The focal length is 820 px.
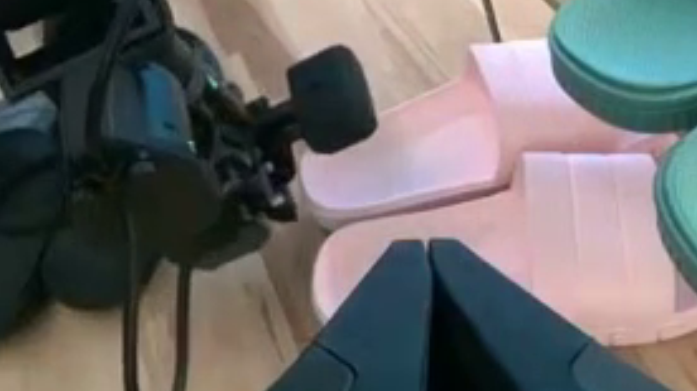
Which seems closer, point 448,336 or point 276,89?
point 448,336

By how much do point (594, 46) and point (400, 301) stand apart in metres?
0.259

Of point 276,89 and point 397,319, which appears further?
point 276,89

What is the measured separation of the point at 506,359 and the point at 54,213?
1.868 feet

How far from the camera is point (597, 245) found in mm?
413

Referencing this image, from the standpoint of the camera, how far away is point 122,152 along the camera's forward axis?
328mm

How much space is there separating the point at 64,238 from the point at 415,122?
0.261 meters

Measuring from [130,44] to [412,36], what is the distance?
31.8 centimetres

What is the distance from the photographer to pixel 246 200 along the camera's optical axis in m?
0.404

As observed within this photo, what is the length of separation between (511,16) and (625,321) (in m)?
0.271

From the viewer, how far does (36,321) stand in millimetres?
580

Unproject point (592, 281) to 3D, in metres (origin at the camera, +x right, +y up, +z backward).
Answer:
(0.122, -0.042, -0.415)

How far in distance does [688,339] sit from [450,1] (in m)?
0.318

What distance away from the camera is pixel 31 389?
54.8 cm

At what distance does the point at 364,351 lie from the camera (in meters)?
0.074

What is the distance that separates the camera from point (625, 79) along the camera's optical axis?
30.1 centimetres

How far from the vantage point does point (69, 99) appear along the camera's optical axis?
1.099 feet

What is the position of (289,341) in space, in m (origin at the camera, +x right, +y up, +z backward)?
(-0.036, -0.088, -0.506)

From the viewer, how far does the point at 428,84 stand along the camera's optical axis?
59.1cm

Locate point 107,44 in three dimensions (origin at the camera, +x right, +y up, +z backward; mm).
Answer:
(-98, 62, -328)
